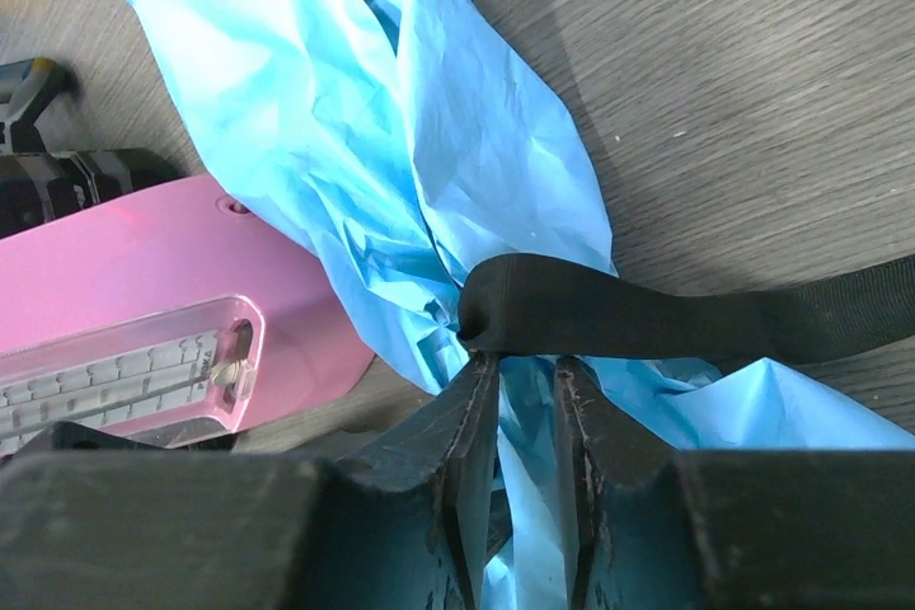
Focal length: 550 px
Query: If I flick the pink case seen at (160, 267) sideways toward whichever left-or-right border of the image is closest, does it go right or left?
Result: left
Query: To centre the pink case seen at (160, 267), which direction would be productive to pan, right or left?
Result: left
